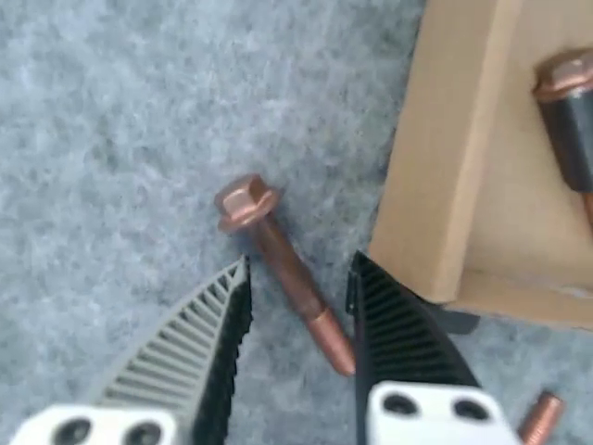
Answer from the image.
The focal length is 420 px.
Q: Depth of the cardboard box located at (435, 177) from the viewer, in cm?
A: 11.3 cm, roughly.
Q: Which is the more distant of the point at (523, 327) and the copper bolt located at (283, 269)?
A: Probably the point at (523, 327).
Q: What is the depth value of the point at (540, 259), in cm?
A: I'd say 15.6 cm.
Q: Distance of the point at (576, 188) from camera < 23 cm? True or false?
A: true
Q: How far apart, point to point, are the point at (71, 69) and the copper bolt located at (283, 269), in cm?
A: Roughly 8.5 cm in a straight line.
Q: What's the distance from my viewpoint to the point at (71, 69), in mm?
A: Approximately 121 mm.
